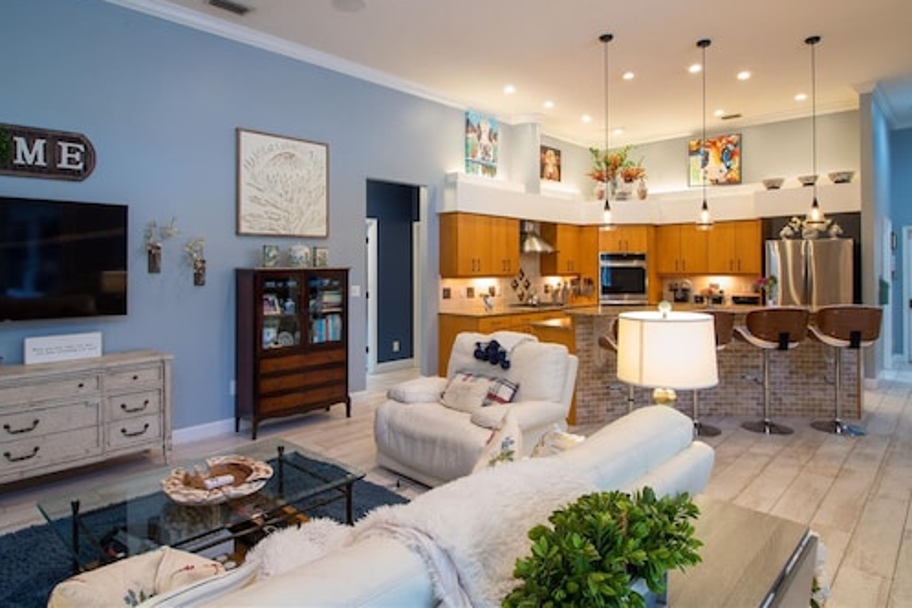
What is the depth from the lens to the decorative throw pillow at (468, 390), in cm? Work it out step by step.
Opposite edges: (446, 384), (485, 399)
Physical size parallel to the image plane ≈ 27.8 cm
Apparent size = √((485 − 446)² + (399 − 384)²) = 42 px
Focal length ≈ 560 px
Distance from the camera = focal length × physical size ÷ apparent size = 560 × 27.8 ÷ 42 = 370.7 cm
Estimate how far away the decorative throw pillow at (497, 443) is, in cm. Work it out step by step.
Opposite edges: (509, 412), (476, 471)
Physical size parallel to the image plane ≈ 25.2 cm
Apparent size = √((509 − 476)² + (471 − 412)²) = 68 px
Distance from the camera = focal length × physical size ÷ apparent size = 560 × 25.2 ÷ 68 = 207.5 cm
